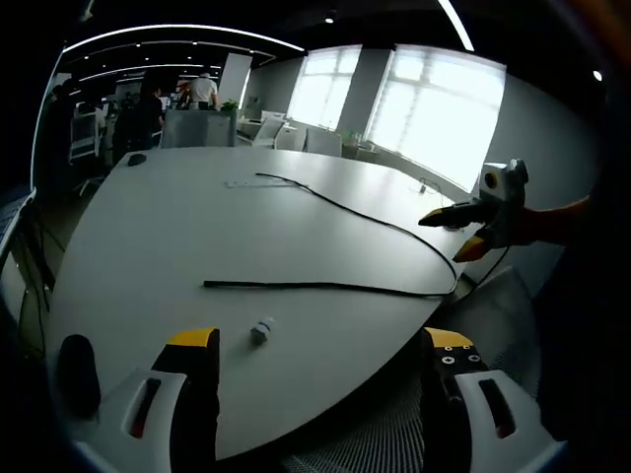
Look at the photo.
| farther item, point (x=374, y=150) vs point (x=353, y=234) | point (x=374, y=150) |
| dist point (x=364, y=142) to point (x=305, y=88) | 2.31 m |
| which farther point (x=259, y=408) vs point (x=364, y=142) | point (x=364, y=142) |
